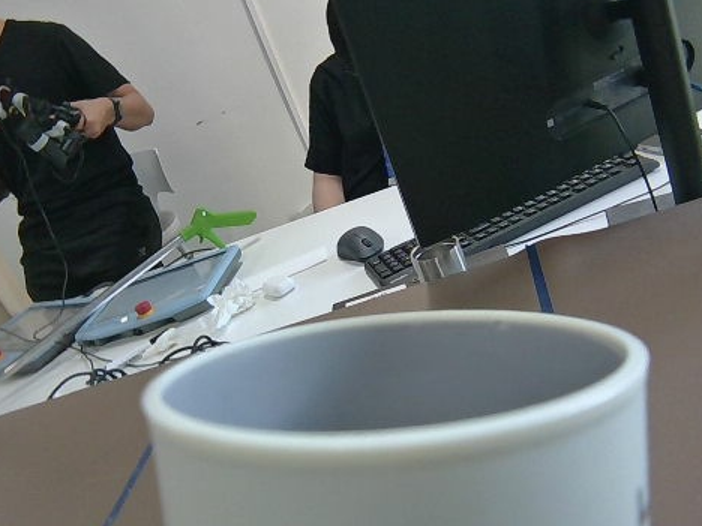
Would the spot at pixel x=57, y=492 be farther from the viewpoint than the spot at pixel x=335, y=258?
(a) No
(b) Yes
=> (a)
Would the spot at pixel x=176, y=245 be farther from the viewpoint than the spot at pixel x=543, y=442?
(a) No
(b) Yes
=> (b)
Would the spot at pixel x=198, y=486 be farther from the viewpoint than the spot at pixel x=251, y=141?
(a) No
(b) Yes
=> (a)
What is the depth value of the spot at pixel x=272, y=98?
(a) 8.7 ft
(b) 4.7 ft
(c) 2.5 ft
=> (a)
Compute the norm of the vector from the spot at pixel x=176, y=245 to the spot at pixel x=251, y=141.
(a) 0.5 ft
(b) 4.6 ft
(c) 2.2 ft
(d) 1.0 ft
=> (b)
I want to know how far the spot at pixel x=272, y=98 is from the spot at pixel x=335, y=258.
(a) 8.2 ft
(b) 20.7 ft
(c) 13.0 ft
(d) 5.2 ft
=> (d)
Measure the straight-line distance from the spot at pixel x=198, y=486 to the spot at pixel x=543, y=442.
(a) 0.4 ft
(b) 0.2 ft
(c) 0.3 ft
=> (b)
